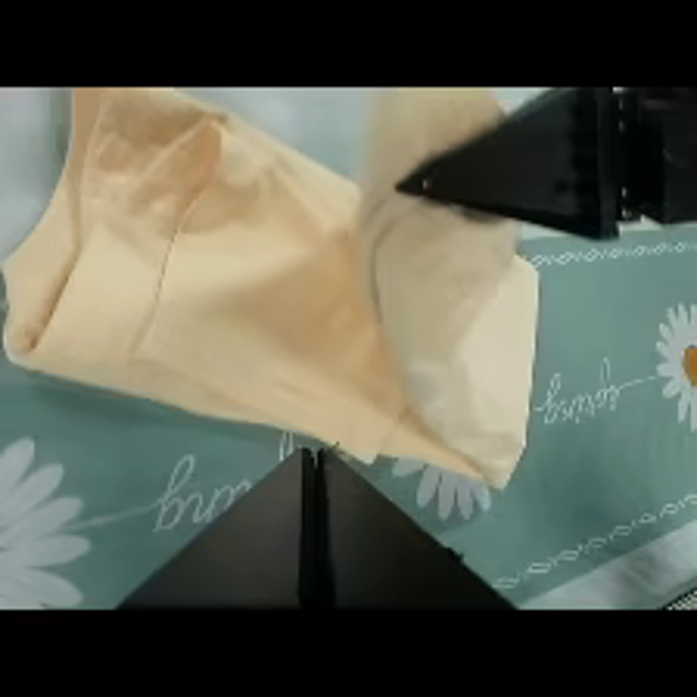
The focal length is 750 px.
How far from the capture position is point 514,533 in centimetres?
52.6

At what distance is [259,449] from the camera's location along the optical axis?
1.397 ft

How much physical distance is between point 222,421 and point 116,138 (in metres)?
0.17

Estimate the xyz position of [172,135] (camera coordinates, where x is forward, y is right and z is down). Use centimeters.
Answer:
(42.2, -8.6, -12.7)

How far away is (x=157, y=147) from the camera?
41.8 centimetres

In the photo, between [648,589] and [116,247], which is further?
[648,589]

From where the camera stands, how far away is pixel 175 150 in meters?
0.42

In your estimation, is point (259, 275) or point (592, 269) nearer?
point (259, 275)

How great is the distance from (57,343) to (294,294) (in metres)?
0.14

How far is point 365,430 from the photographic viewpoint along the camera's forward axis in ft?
1.49

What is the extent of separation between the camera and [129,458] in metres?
0.38

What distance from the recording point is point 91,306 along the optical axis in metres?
0.38

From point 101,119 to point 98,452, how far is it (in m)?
0.18

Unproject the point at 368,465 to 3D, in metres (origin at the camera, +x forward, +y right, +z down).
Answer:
(0.464, 0.027, 0.065)

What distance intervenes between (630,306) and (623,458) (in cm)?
13.4

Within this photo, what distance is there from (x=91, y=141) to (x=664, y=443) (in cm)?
51.9

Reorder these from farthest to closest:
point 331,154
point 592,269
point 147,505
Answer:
point 592,269, point 331,154, point 147,505

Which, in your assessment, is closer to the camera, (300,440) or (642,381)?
(300,440)

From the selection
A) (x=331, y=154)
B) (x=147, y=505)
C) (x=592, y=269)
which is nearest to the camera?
(x=147, y=505)

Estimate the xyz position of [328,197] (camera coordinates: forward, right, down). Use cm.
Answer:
(46.5, 0.2, -10.1)

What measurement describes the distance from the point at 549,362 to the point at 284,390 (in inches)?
9.64

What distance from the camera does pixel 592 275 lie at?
0.62 meters

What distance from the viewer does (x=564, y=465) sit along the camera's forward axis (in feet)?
1.86
